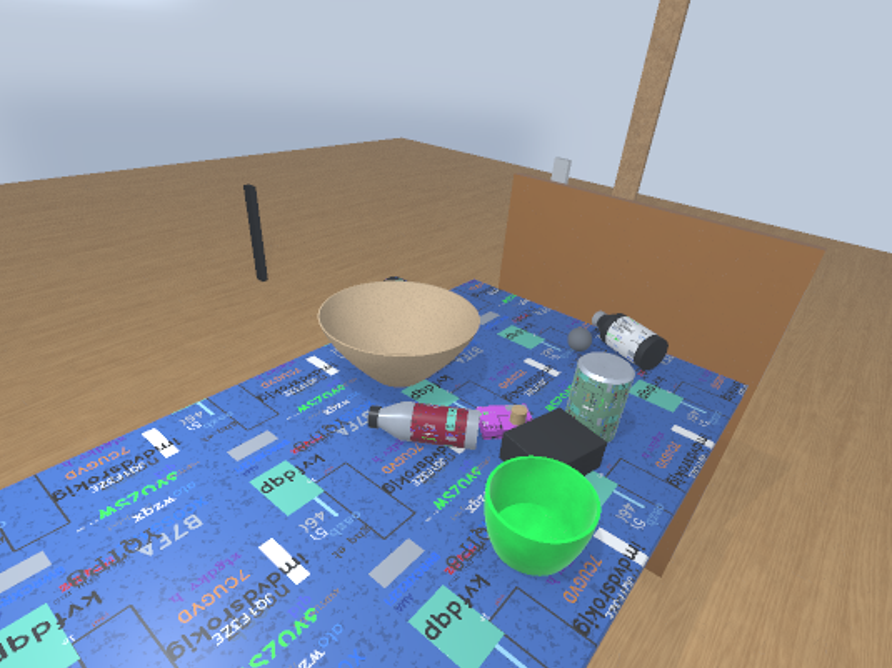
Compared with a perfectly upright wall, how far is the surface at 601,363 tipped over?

90 deg

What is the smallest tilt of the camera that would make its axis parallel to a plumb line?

61 deg

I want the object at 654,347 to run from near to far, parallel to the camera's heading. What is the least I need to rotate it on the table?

30 deg

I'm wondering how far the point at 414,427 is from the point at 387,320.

27 centimetres

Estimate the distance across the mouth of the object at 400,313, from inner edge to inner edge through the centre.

23 centimetres

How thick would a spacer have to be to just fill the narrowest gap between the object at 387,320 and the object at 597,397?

15 centimetres

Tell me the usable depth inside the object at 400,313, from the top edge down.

10 centimetres

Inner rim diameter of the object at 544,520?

11 centimetres

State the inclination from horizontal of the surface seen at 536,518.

0 deg

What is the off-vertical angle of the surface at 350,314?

34 deg

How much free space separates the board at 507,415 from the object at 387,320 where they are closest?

7 centimetres

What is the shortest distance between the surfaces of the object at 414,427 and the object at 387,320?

4 centimetres

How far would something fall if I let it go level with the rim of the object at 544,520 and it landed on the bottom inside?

6 centimetres

